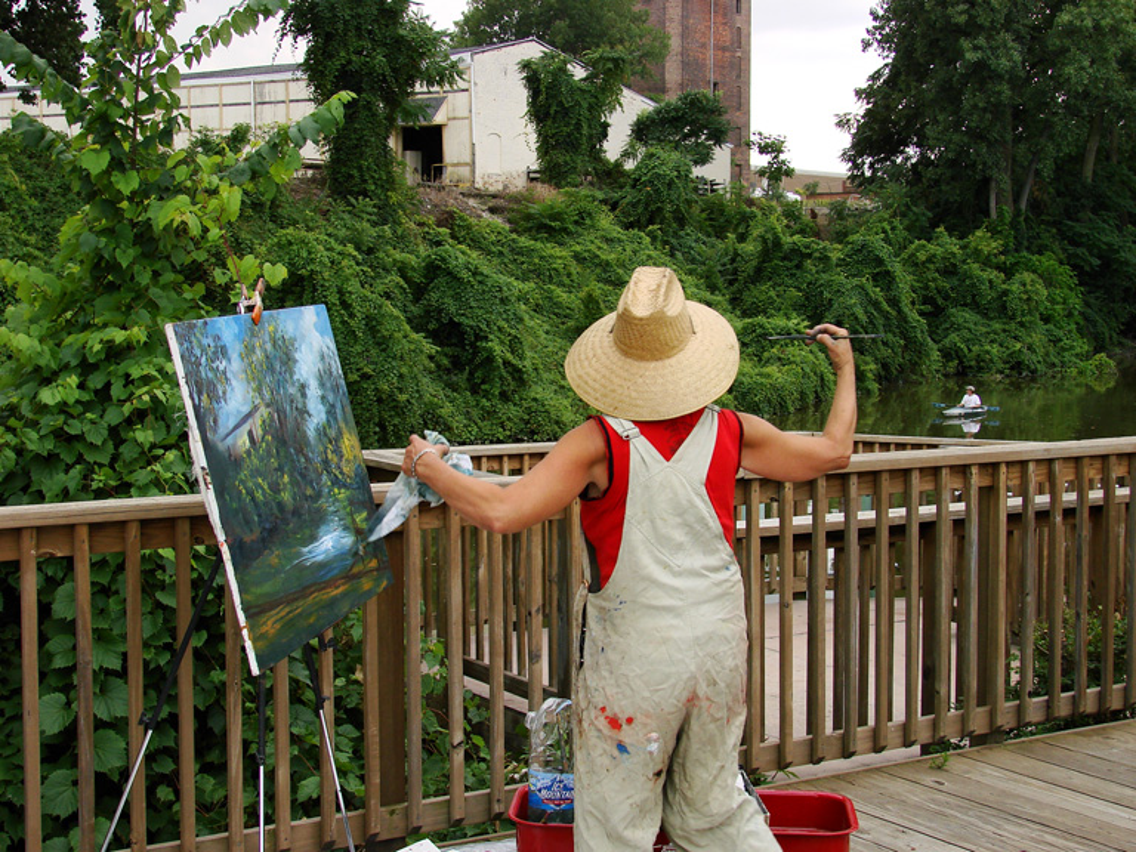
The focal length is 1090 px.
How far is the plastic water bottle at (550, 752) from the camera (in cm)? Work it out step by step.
Endpoints: (549, 698), (552, 822)
Physical size: about 30.7 cm
Size in pixels = sqrt((552 - 549)^2 + (822 - 698)^2) = 124 px
Distance = focal length * physical size / size in pixels = 1090 * 30.7 / 124 = 269.9 cm
